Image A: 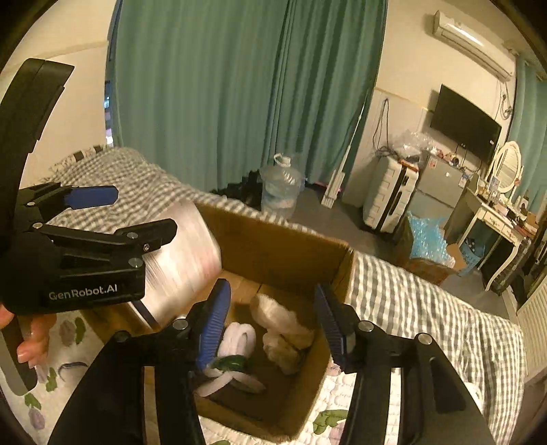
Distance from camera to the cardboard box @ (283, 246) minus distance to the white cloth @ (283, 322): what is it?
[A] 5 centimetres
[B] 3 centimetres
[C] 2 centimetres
B
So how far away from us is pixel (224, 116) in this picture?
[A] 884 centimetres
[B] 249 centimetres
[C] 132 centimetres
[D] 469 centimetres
C
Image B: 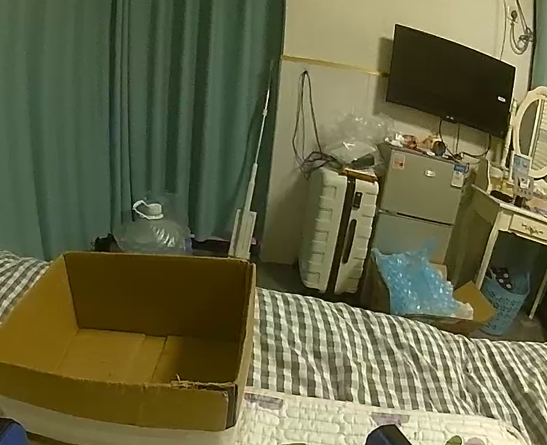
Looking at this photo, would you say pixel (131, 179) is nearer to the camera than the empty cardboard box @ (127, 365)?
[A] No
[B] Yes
A
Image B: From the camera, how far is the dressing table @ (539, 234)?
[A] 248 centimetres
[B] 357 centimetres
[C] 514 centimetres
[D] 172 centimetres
D
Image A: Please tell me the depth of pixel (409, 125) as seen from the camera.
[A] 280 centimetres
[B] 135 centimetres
B
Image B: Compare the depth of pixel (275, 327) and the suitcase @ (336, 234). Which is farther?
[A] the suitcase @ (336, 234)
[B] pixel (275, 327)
A
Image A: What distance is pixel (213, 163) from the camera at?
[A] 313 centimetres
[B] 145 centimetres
B
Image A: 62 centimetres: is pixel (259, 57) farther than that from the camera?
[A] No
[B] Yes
B
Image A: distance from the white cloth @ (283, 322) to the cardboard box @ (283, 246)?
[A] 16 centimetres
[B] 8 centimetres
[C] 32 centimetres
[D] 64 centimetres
B
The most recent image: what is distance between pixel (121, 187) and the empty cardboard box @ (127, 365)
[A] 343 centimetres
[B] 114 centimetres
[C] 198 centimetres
C
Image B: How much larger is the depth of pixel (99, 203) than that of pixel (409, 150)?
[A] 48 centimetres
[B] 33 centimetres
B
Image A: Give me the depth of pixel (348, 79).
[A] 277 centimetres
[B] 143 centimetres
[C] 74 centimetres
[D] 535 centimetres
B
